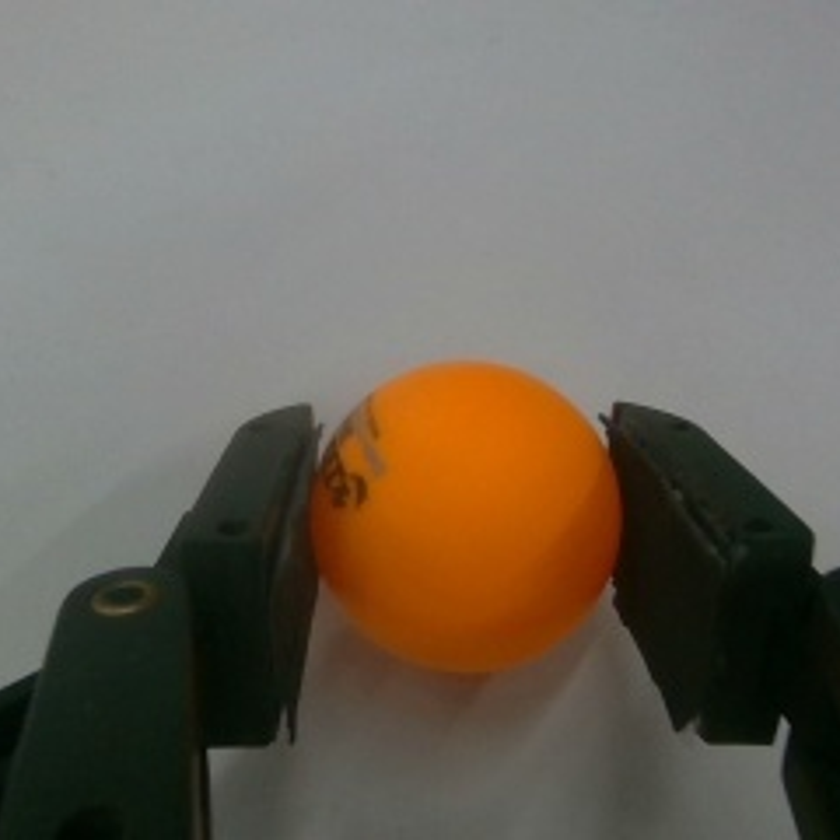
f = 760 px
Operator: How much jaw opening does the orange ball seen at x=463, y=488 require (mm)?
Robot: 32 millimetres
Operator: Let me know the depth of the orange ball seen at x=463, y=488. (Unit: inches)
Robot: 2.8 inches
